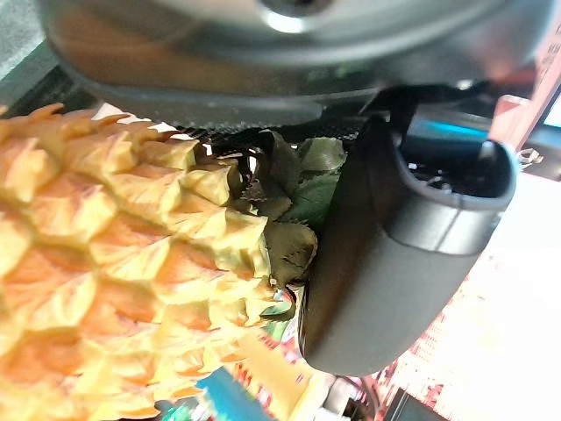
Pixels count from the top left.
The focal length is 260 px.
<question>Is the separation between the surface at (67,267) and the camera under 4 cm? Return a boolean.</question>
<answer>False</answer>
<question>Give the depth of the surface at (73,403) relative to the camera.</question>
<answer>7.4 cm</answer>
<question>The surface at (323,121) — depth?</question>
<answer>6.6 cm</answer>
